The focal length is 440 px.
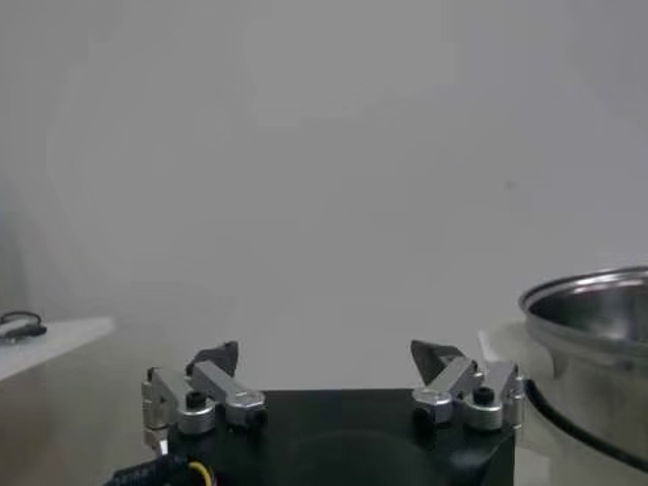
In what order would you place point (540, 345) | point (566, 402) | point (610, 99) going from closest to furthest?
point (566, 402), point (540, 345), point (610, 99)

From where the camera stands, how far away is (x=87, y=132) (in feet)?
2.304

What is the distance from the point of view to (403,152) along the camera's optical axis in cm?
63.3

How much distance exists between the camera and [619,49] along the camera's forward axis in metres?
0.586

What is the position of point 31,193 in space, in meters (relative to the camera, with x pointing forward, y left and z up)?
(0.724, 0.509, 0.086)

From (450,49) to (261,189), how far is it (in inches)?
13.19

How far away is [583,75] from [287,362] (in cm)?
58.4

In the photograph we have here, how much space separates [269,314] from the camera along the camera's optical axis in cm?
67.7

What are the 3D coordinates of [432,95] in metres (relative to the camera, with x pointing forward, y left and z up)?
(0.622, -0.153, 0.208)

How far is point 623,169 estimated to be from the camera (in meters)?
0.596

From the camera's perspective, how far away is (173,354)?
0.704 meters

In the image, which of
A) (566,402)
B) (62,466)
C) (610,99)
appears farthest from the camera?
(62,466)

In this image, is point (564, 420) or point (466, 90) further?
point (466, 90)

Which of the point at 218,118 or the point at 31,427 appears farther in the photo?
the point at 31,427

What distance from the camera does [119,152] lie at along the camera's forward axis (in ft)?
2.282

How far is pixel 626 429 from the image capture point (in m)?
0.258

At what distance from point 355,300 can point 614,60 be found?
47.4cm

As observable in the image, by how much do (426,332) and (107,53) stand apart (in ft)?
2.202

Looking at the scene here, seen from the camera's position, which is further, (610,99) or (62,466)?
(62,466)

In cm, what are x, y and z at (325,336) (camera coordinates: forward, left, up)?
(66.7, -0.1, -14.3)

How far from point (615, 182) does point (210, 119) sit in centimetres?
58.5

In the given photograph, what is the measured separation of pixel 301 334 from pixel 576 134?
1.574ft

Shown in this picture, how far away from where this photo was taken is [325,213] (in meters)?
0.654
